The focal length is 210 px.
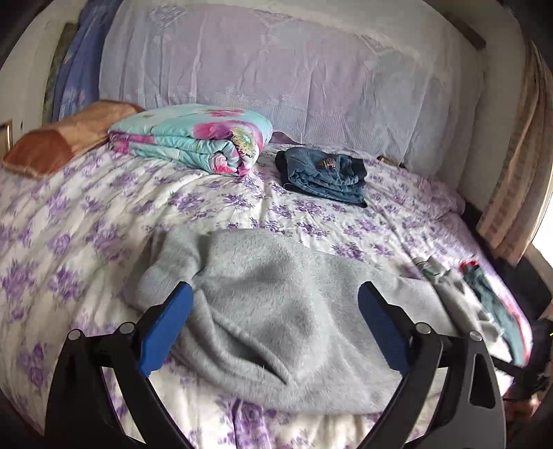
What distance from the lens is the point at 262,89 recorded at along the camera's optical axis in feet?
2.301

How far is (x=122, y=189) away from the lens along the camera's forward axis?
30.3 centimetres

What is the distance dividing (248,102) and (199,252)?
749mm

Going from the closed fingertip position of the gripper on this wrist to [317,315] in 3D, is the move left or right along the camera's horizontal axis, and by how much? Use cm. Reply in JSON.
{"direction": "right", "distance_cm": 3.7}

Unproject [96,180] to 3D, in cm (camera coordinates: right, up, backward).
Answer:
(-35.1, 9.3, -30.3)

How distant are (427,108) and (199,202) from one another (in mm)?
975

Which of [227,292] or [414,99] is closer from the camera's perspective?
[227,292]

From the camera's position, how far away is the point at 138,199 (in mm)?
304

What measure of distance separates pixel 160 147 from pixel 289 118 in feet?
1.745

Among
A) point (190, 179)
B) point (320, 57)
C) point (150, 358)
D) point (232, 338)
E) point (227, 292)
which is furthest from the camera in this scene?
point (320, 57)

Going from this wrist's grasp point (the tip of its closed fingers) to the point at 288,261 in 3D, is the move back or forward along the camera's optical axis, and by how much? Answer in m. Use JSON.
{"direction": "forward", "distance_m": 0.064}

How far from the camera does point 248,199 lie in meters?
0.402

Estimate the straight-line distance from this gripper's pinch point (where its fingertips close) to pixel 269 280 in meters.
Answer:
0.050

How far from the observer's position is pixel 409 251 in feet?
1.436

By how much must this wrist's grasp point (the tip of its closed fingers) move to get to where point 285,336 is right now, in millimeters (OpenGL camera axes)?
(8, -48, -15)

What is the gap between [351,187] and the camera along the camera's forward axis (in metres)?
0.541

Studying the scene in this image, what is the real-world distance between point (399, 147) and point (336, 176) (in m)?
0.468

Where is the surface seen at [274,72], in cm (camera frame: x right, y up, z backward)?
(0.2, 59.5, -65.8)

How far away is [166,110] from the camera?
0.531m

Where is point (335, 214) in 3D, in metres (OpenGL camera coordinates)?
(0.141, 0.028, -0.479)

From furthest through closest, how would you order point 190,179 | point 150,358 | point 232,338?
point 190,179
point 232,338
point 150,358

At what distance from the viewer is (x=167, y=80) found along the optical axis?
63.8cm

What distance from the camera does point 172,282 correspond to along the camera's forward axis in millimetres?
149

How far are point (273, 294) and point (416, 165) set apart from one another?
951 millimetres

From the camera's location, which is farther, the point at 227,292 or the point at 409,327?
the point at 227,292

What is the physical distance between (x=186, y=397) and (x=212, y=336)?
0.062 metres

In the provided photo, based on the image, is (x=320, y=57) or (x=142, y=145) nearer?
(x=142, y=145)
